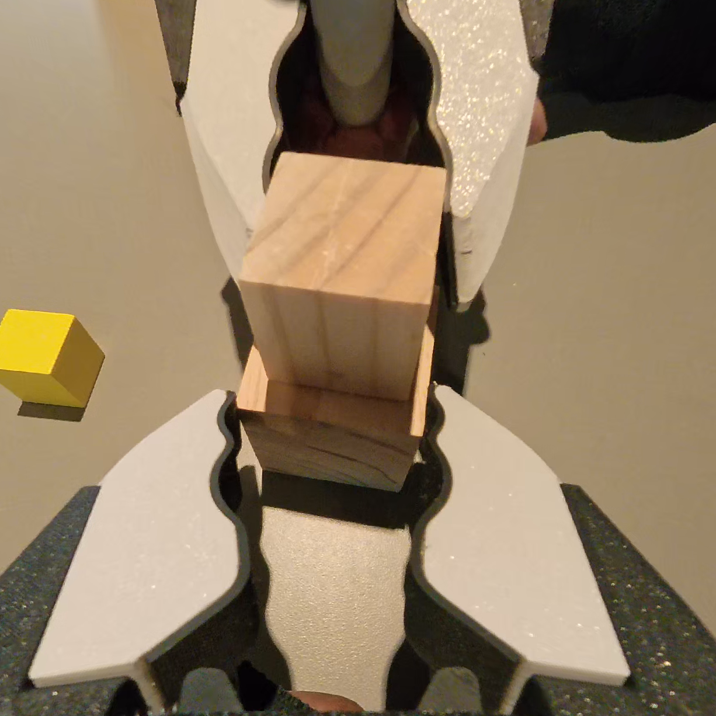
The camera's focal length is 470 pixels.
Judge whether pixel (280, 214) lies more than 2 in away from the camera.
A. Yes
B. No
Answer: A
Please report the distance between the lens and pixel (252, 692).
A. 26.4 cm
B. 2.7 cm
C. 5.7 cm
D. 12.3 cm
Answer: D
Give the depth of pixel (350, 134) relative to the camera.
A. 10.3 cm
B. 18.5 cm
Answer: B
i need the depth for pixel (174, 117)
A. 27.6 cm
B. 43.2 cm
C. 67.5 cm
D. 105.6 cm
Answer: A
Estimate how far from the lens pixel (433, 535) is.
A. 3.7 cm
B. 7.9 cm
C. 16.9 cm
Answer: B
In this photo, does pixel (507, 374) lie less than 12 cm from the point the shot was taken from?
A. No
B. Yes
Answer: A
